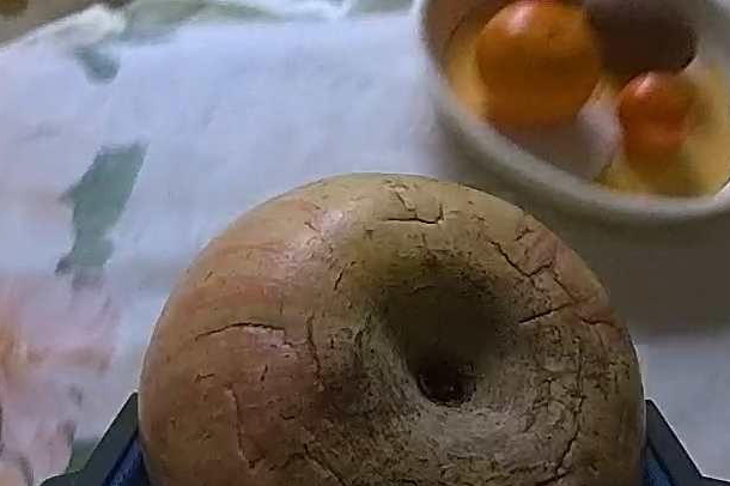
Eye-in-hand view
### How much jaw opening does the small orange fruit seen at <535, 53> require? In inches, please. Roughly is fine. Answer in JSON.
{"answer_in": 2}

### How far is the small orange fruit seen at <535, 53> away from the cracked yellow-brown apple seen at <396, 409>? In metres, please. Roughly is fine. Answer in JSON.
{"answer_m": 0.26}

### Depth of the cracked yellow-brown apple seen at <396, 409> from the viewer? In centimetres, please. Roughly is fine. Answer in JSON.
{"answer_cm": 8}

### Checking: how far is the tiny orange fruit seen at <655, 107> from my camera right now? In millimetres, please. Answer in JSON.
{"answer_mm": 320}

